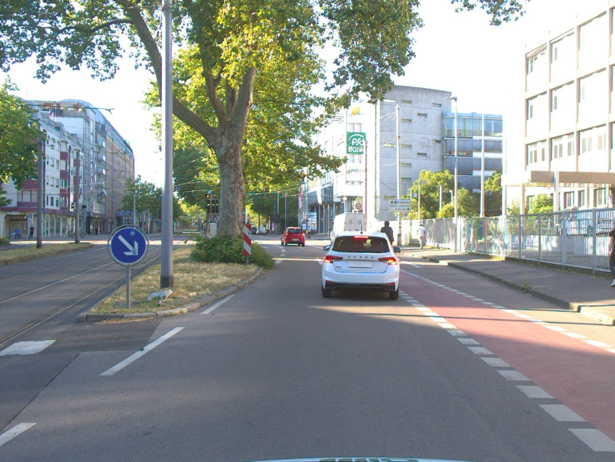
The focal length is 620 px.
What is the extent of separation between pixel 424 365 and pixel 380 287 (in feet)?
19.6

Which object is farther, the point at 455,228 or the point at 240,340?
the point at 455,228

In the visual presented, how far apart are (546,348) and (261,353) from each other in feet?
12.5

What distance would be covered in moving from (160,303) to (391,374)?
5.78m

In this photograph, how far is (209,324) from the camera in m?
9.61

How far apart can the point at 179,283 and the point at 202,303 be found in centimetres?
347

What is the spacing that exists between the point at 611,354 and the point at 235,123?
17879 millimetres

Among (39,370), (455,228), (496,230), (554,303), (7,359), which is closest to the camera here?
(39,370)

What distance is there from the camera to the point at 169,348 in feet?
25.7

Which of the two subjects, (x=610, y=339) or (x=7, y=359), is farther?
(x=610, y=339)

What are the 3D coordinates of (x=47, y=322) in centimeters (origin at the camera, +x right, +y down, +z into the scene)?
(-421, 141, 1026)

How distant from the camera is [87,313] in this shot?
1025cm

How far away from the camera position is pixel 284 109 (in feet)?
115

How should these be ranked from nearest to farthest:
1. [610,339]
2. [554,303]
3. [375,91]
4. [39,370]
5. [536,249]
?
[39,370] → [610,339] → [554,303] → [375,91] → [536,249]

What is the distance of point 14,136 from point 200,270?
31.5 metres

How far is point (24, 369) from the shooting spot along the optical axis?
22.3 feet

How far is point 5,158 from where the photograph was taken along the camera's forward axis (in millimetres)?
44517

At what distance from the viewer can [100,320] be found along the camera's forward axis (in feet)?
33.3

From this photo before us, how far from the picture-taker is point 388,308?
11853mm

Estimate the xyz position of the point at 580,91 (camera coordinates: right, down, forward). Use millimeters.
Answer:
(25277, -12297, 56314)

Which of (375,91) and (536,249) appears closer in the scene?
(375,91)

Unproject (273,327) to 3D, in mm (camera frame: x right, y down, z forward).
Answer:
(-520, 1384, 9414)

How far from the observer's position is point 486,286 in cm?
1783
